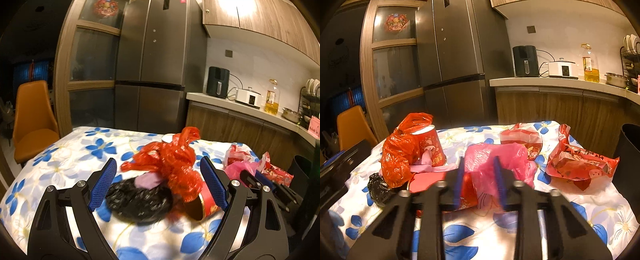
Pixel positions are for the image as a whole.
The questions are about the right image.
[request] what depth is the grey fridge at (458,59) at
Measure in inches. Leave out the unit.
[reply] 29.5
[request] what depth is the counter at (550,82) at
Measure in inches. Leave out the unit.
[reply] 23.3
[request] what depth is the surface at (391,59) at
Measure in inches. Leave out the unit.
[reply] 32.4
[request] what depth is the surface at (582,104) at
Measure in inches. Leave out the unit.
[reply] 21.0
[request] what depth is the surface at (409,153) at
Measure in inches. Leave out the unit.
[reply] 6.2
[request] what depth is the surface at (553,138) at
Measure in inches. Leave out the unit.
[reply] 12.2
